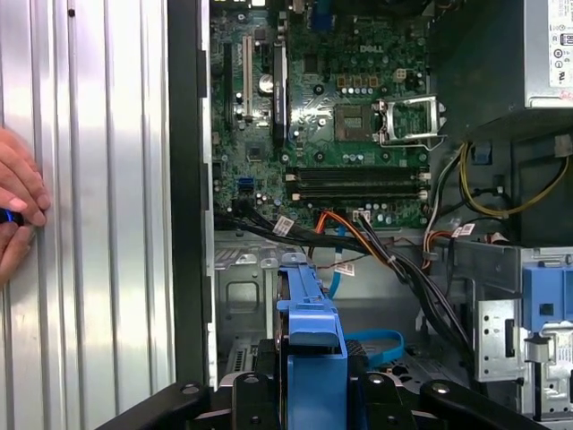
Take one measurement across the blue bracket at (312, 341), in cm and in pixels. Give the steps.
Physical size ≈ 2.0 cm
Endpoints: (289, 344), (343, 339)
Apparent size = √((343 - 289)² + (344 - 339)²) = 54 px
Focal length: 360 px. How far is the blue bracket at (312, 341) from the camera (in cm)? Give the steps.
Distance from the camera = focal length · physical size / apparent size = 360 · 2.0 / 54 = 13.3 cm
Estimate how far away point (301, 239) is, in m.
0.334
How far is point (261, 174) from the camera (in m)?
0.393
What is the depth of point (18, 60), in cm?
39.3
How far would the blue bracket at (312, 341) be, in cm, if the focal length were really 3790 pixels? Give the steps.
Distance from the camera = focal length · physical size / apparent size = 3790 · 2.0 / 54 = 140.4 cm
